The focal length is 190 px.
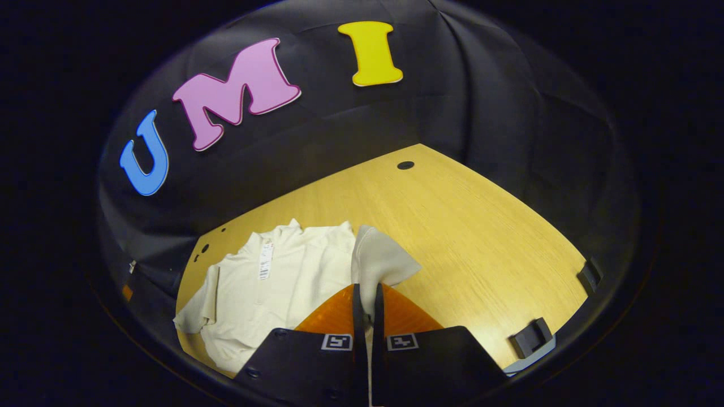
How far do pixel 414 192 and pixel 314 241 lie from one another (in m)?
0.27

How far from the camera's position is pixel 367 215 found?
0.41 m

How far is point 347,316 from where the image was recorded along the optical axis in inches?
3.36

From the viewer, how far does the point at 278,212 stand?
55.4cm

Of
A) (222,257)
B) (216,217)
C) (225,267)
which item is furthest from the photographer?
(216,217)

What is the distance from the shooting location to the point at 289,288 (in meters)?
0.29

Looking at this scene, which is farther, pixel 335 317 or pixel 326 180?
pixel 326 180

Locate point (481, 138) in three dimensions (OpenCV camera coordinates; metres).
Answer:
(0.433, -0.289, 0.515)

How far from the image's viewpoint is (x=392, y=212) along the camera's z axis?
39.7cm

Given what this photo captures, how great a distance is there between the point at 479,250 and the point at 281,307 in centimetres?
36.5

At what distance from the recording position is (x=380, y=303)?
3.90 inches

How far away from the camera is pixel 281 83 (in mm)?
342

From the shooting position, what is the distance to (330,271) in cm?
30.1

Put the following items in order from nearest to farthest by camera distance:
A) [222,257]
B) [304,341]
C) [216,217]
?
[304,341] < [222,257] < [216,217]

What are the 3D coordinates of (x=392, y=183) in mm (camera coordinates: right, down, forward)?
(81, -76, 488)

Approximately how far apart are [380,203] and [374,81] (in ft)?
1.38

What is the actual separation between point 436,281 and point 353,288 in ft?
0.56

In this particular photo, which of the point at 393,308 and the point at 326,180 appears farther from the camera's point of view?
the point at 326,180

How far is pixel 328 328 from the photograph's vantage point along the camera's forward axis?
0.235 ft

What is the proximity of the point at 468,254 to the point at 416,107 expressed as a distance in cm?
55.4

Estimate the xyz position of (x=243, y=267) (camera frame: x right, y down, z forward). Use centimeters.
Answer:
(-31.4, 17.6, 37.8)

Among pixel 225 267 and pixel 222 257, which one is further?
pixel 222 257

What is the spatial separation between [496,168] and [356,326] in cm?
71.4
